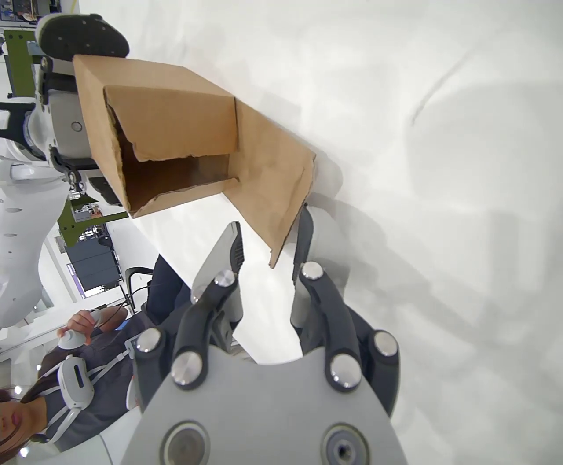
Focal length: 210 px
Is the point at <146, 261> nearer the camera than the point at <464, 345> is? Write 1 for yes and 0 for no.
0
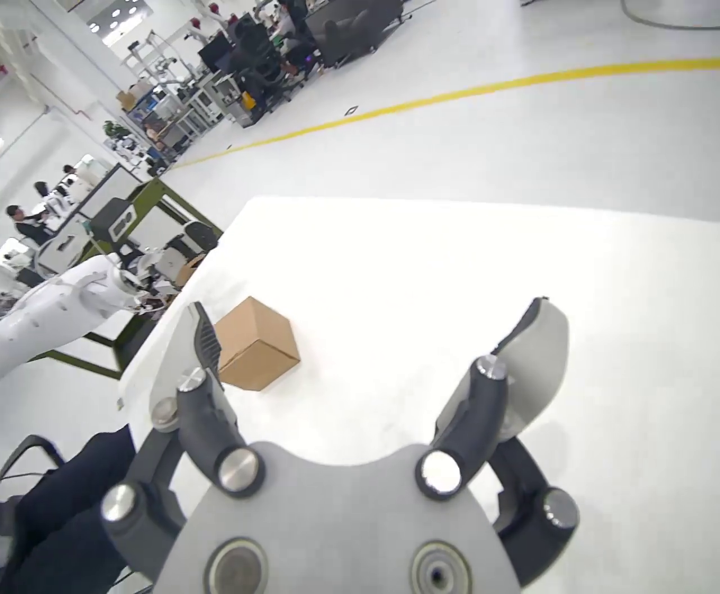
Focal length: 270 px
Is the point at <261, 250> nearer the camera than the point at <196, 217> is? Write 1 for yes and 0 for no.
1
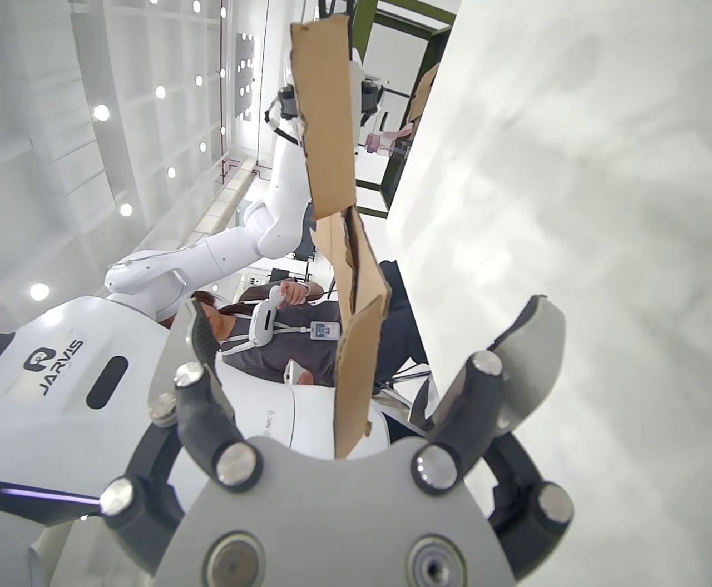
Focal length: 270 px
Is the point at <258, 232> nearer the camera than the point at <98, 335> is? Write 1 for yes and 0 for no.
0
